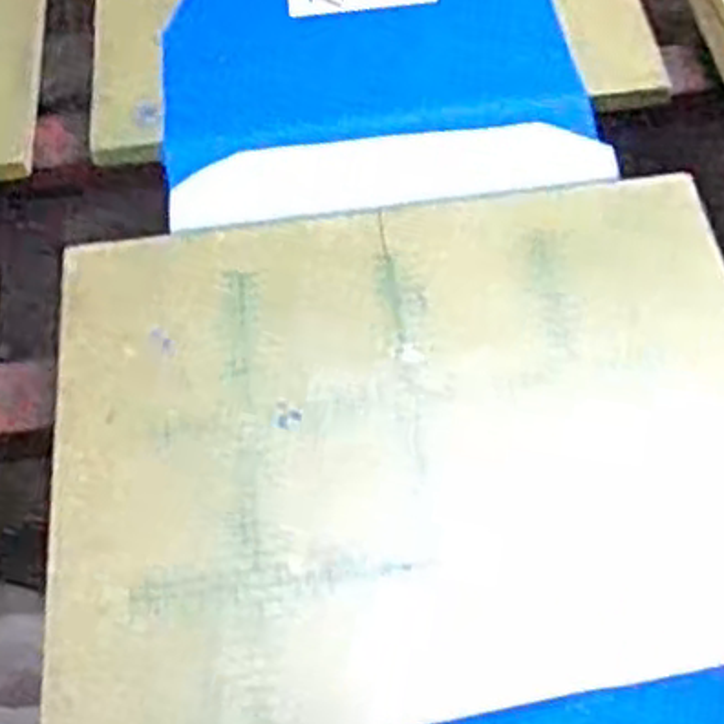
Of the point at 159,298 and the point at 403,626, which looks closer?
the point at 403,626

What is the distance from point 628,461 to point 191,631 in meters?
0.28

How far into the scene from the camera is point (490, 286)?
2.538ft

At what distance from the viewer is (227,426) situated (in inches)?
28.61

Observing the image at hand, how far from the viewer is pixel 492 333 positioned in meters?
0.76

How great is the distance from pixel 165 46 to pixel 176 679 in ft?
1.71

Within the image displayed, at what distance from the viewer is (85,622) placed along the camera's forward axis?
0.65 metres

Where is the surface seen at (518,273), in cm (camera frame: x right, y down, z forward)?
(10.5, -6.0, 77.5)

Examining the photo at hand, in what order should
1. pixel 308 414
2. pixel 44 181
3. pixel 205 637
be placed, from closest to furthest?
pixel 205 637, pixel 308 414, pixel 44 181

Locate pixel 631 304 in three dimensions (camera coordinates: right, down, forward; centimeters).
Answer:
(17.7, -3.8, 75.8)

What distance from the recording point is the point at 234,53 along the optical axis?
0.93 meters

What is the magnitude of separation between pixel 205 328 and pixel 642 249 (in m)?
0.30

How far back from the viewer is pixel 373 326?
2.514 feet

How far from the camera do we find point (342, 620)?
66.4cm

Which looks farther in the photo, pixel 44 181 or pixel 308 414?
pixel 44 181

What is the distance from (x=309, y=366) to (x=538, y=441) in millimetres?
154

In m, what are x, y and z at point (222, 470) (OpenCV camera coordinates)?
(-0.085, 0.066, 0.710)

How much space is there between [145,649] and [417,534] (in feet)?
0.55

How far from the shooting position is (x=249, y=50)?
0.93m

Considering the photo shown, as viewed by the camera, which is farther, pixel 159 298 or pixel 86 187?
pixel 86 187

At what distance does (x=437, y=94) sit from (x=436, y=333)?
0.25 meters

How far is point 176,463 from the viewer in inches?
28.01

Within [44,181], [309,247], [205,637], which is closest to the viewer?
[205,637]
